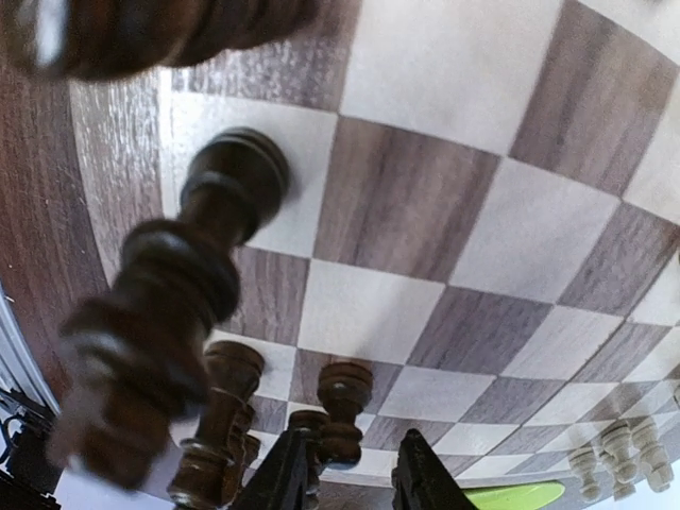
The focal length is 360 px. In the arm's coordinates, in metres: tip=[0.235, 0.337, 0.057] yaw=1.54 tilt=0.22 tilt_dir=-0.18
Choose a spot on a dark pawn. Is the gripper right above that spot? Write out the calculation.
Dark pawn: at (345, 383)
Where the gripper would land: (352, 396)
Gap right in the picture ≈ -0.002 m
Gap up in the picture ≈ 0.017 m
Picture right, in the arm's axes = (cos(yaw), sin(yaw)) = (cos(1.54), sin(1.54)) = (0.031, 1.000)
Picture up, in the arm's axes = (-sin(yaw), cos(yaw)) = (-1.000, 0.031)
Move = gap right × picture right + gap up × picture up = -0.002 × (0.031, 1.000) + 0.017 × (-1.000, 0.031) = (-0.017, -0.001) m
Goal = tip + move = (0.235, 0.337) + (-0.017, -0.001) = (0.218, 0.336) m
Length of the move = √((-0.017)² + (-0.001)²) = 0.017 m
Lined up (within 0.02 m)? 0.017 < 0.02, so yes
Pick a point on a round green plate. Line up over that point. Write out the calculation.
Round green plate: at (532, 496)
Where the gripper would land: (352, 396)
Gap right in the picture ≈ 0.163 m
Gap up in the picture ≈ -0.227 m
Picture right, in the arm's axes = (cos(yaw), sin(yaw)) = (cos(1.54), sin(1.54)) = (0.031, 1.000)
Picture up, in the arm's axes = (-sin(yaw), cos(yaw)) = (-1.000, 0.031)
Move = gap right × picture right + gap up × picture up = 0.163 × (0.031, 1.000) + (-0.227) × (-1.000, 0.031) = (0.232, 0.156) m
Goal = tip + move = (0.235, 0.337) + (0.232, 0.156) = (0.467, 0.493) m
Length of the move = √(0.232² + 0.156²) = 0.280 m
Lined up before the move (within 0.02 m)? 0.280 ≥ 0.02, so no
